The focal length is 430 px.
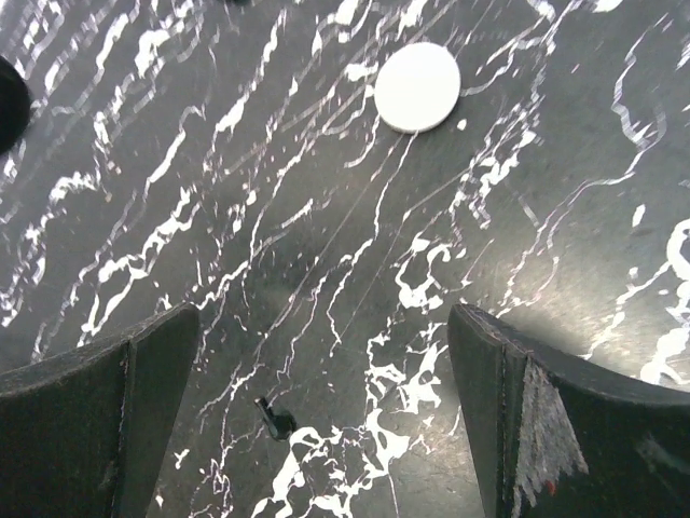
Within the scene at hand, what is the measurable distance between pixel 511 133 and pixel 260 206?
165mm

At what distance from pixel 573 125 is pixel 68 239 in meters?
0.396

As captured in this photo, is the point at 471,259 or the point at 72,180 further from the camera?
the point at 72,180

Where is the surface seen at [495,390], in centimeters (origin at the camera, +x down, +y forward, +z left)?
(3.2, 10.5, -3.7)

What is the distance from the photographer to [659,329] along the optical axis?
19.4 centimetres

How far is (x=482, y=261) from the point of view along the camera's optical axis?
0.230m

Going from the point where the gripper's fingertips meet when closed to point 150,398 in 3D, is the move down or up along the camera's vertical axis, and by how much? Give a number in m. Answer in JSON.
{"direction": "down", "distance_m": 0.018}

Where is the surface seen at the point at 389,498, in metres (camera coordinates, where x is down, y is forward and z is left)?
(0.128, 0.230, -0.024)

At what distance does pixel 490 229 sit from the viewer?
231 millimetres

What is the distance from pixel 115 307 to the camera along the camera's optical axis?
1.096 feet

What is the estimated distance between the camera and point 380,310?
0.248 meters

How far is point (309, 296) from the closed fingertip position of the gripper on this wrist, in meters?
0.119

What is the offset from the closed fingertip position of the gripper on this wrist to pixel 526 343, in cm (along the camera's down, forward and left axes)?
(0.3, -4.7, -5.2)

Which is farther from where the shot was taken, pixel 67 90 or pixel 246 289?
pixel 67 90

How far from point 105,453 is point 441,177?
210 mm

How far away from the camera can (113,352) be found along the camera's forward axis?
0.094 meters

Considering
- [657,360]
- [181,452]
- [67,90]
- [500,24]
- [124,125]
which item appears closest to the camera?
[657,360]

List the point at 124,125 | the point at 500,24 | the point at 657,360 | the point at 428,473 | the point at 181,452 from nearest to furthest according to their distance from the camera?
the point at 657,360
the point at 428,473
the point at 500,24
the point at 181,452
the point at 124,125

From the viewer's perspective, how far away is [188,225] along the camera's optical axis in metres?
0.316

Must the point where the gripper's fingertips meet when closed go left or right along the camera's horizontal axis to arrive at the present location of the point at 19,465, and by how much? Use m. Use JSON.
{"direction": "left", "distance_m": 0.042}

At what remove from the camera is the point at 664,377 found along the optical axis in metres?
0.191

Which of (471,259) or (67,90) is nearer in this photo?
(471,259)

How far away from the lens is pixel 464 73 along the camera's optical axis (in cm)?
24.9

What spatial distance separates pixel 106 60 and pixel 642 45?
41.6 cm

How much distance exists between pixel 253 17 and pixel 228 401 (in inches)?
11.12

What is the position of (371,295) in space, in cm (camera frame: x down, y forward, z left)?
(1.9, 25.2, -1.5)

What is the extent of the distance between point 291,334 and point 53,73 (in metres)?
0.376
